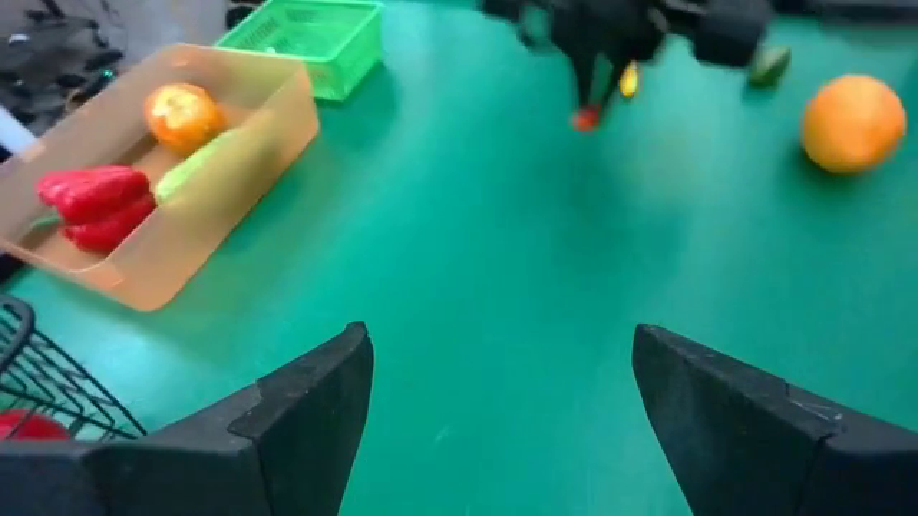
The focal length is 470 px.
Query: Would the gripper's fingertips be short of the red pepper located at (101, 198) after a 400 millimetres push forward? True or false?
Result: false
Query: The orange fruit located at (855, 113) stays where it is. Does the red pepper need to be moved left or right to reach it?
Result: right
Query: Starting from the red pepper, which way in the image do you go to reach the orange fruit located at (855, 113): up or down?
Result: up
